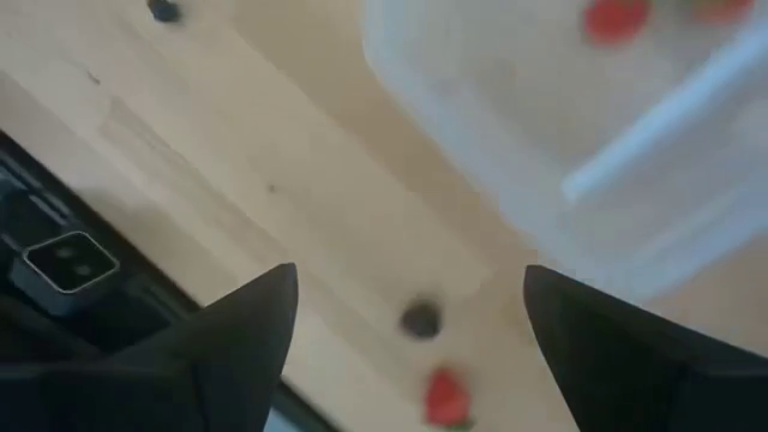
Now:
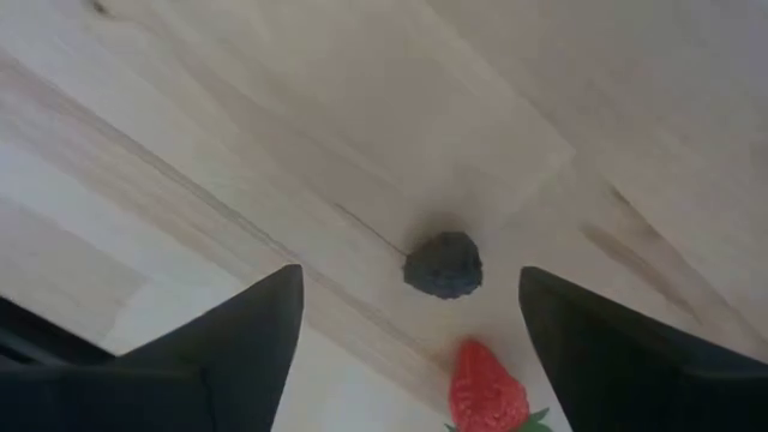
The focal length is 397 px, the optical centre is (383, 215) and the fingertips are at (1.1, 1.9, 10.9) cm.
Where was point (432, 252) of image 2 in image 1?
[416, 314]
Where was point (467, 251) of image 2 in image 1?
[435, 316]
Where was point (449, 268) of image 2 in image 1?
[423, 323]
